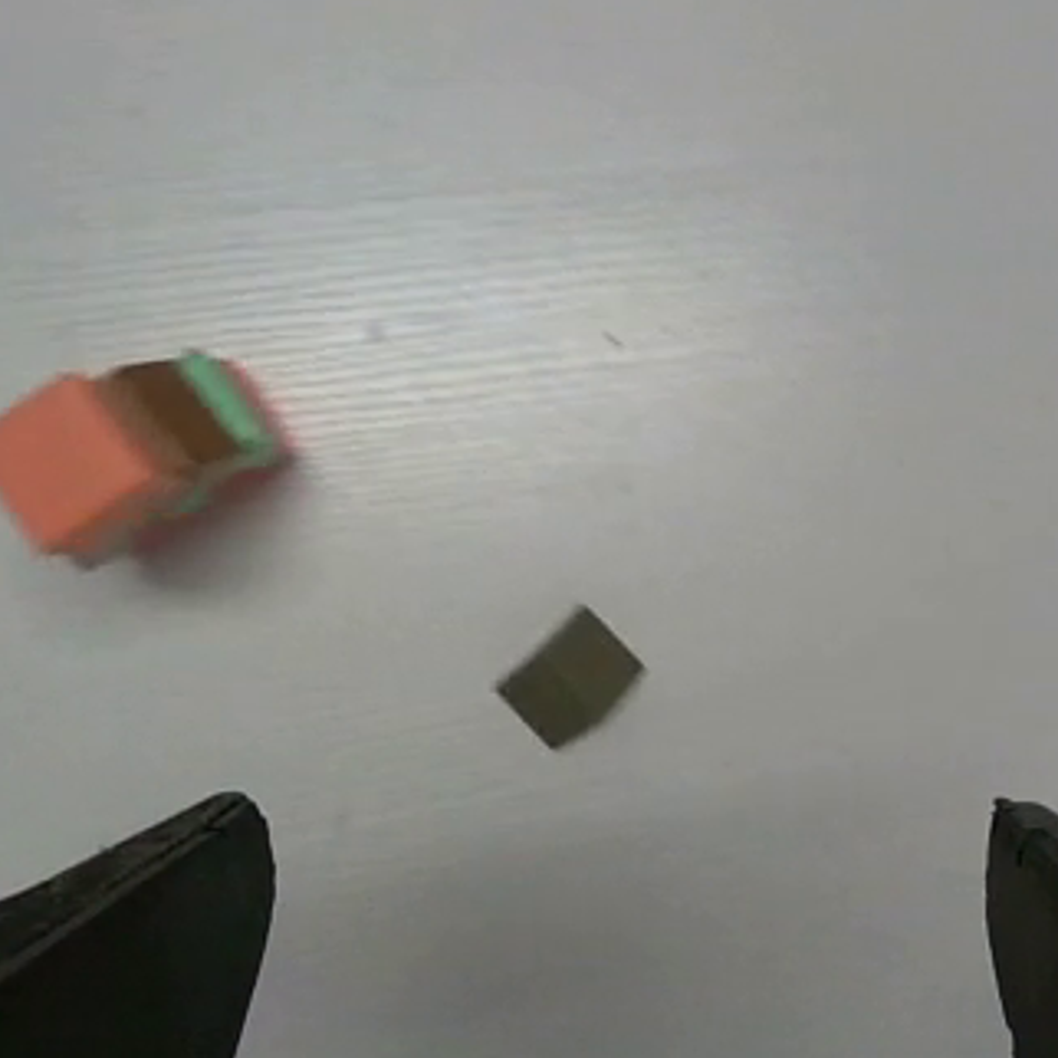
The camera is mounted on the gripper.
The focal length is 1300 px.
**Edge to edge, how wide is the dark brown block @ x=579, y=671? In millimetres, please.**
38 millimetres

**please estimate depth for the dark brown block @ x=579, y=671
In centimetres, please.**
40.5 centimetres

